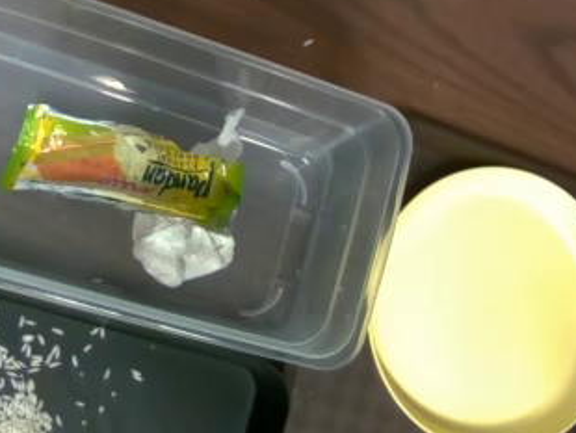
The distance between the lens and the black tray seen at (192, 422) is 37.6 cm.
A ruler laid along the snack wrapper seen at (80, 158) would read about 13.4 cm.
The true width of the snack wrapper seen at (80, 158) is 4.4 cm.
